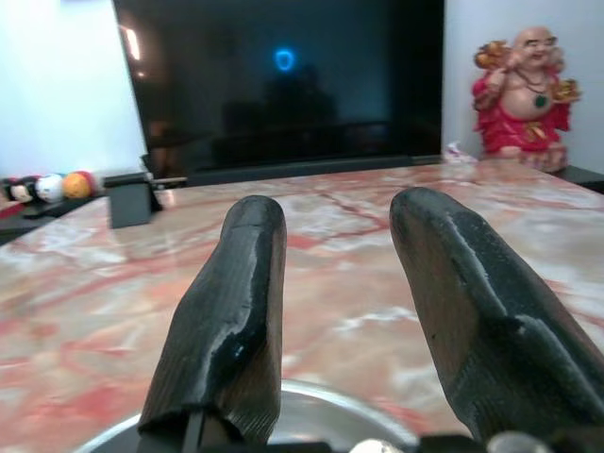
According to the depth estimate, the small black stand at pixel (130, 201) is 61.6 cm from the camera.
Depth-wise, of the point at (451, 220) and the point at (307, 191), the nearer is the point at (451, 220).
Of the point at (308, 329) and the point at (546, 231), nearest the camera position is the point at (308, 329).
